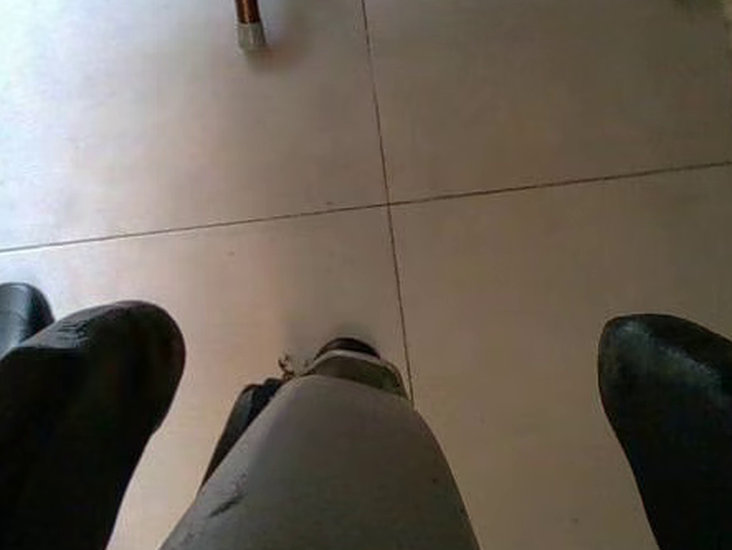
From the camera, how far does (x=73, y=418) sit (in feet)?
0.229

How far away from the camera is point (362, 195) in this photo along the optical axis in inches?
24.88

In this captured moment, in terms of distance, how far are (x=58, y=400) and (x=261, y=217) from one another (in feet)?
1.872

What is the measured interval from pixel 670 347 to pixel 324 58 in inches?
23.29

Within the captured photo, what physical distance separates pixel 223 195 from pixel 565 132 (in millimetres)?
331

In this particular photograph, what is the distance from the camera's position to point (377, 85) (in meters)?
0.632

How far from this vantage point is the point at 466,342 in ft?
2.075

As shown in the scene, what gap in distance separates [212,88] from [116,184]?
5.18 inches

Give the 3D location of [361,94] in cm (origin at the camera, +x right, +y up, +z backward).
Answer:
(-0.6, 17.2, -63.2)

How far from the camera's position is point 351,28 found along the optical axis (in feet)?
2.072

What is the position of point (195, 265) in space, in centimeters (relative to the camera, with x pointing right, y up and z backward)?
(-16.5, 0.9, -62.9)

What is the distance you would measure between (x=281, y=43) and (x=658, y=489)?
1.997ft

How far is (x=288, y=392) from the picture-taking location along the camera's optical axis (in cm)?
18.6

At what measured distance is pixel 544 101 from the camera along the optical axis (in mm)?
636

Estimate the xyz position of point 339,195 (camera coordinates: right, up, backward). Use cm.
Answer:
(-2.7, 7.5, -63.1)

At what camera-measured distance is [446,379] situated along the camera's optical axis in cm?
63.1

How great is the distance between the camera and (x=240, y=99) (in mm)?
631

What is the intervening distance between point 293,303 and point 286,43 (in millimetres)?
249
